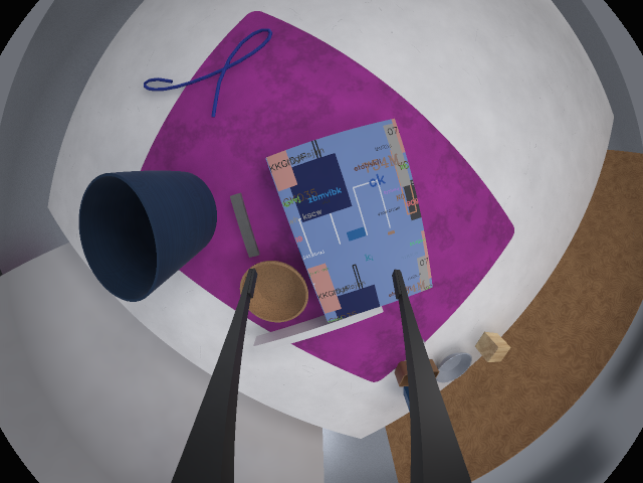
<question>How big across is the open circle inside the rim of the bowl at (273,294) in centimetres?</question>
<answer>7.5</answer>
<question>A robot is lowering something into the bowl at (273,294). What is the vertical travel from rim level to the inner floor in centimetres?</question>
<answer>1.9</answer>
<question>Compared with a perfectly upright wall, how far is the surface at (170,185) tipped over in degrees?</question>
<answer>1</answer>
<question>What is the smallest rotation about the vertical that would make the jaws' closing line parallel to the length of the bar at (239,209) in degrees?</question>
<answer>76</answer>
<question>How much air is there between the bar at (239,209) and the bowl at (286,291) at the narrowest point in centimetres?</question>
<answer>1.1</answer>
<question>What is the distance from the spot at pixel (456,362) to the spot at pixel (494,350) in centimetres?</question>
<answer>8.1</answer>
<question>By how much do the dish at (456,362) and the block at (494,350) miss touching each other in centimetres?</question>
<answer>1.6</answer>
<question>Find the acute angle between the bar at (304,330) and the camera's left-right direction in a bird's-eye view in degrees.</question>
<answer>22</answer>
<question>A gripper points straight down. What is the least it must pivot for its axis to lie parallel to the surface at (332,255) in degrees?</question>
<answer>90</answer>
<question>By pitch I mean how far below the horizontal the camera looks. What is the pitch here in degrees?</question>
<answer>73</answer>
